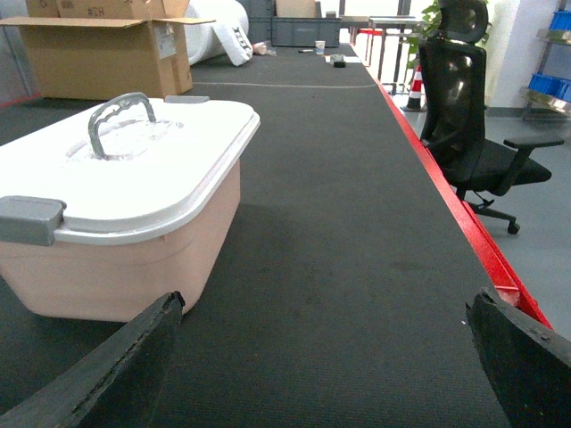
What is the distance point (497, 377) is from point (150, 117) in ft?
1.455

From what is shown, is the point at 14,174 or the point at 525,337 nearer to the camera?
the point at 525,337

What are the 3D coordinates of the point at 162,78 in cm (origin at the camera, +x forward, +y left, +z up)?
(117.7, 42.1, 47.8)

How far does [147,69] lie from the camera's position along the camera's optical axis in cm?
114.5

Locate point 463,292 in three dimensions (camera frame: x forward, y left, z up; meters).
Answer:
(0.417, -0.204, -0.083)

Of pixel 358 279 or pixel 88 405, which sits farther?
pixel 358 279

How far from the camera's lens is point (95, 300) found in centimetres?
34.2

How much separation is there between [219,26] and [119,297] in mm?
1829

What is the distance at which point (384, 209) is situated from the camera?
23.22 inches

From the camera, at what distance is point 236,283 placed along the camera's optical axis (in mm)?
430

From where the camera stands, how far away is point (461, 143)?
158.9 cm

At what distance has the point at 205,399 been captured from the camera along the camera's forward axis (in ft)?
1.021

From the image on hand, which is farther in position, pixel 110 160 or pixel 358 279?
pixel 358 279

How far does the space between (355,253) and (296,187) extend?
0.220m

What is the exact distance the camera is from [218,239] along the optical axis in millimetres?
441

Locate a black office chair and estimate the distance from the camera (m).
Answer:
(468, 133), 1.539 m

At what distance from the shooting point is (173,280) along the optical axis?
333 mm

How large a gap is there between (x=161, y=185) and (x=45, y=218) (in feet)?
0.277
